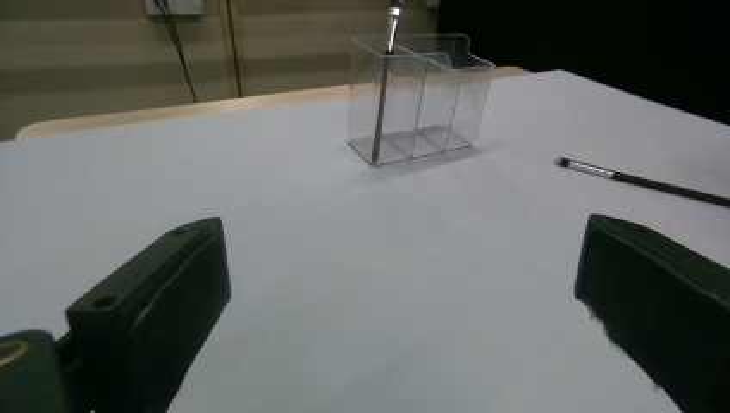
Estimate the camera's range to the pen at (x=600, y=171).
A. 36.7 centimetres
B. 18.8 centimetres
A
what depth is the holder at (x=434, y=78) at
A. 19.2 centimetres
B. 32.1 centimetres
B
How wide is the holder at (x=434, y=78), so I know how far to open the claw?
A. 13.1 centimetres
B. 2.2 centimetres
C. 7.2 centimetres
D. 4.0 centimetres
A
